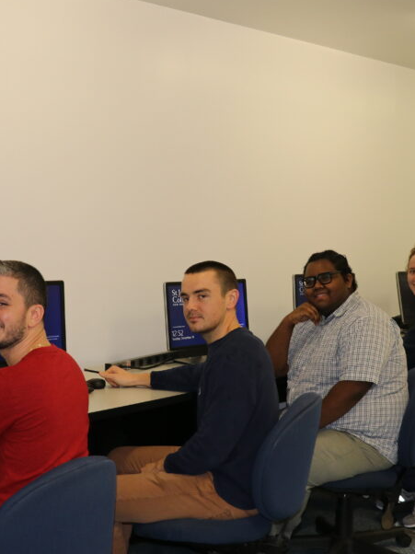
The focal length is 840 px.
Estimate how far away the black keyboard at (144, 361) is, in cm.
407.0
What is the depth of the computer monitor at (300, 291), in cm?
484.8
